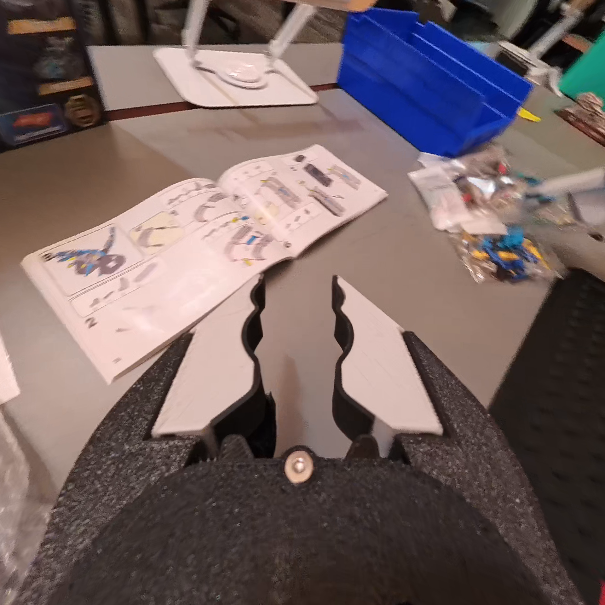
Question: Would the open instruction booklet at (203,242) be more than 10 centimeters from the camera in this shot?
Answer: Yes.

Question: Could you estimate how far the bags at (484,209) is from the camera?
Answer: Somewhere near 0.356 meters.

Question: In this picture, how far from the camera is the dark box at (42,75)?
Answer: Roughly 0.227 meters from the viewpoint.

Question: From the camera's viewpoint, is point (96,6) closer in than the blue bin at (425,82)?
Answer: No.

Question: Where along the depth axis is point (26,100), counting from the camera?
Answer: I'd say 0.229 meters.

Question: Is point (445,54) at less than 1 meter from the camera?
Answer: Yes.

